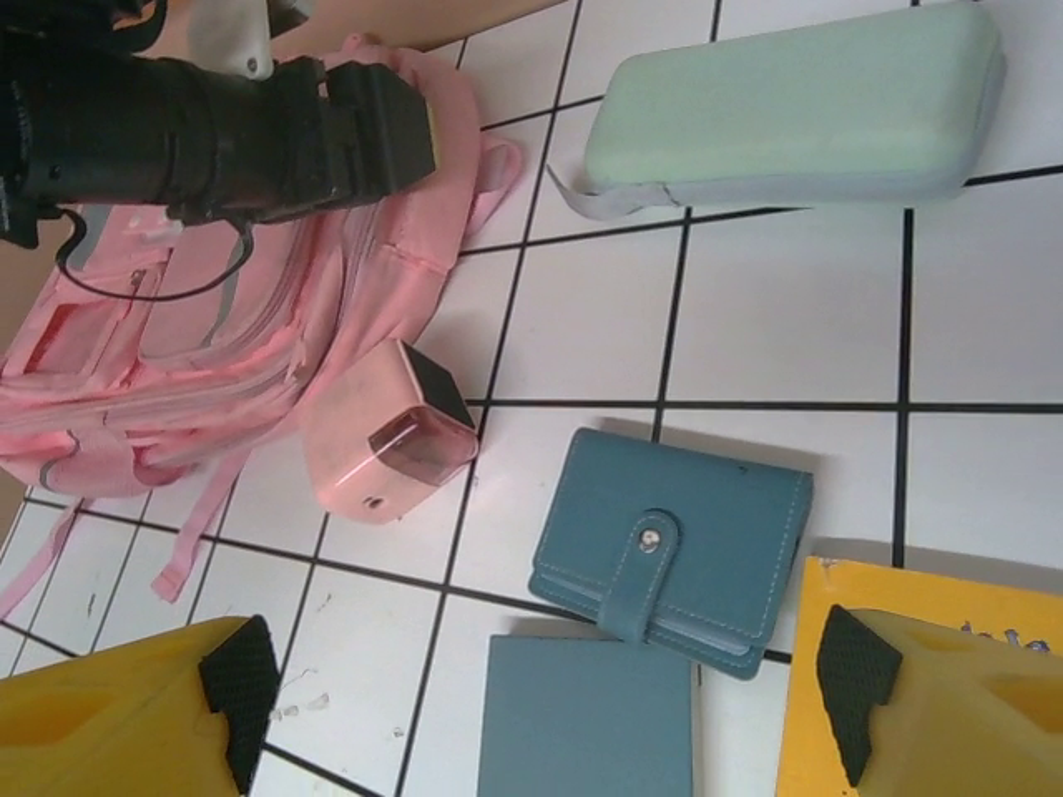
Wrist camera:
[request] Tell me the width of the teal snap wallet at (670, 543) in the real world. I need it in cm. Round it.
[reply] roughly 10 cm
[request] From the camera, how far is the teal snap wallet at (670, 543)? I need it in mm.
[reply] The camera is 261 mm from the teal snap wallet at (670, 543).
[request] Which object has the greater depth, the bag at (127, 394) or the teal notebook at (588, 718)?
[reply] I think the bag.
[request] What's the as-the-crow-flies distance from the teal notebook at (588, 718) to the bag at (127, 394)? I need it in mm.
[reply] Roughly 363 mm.
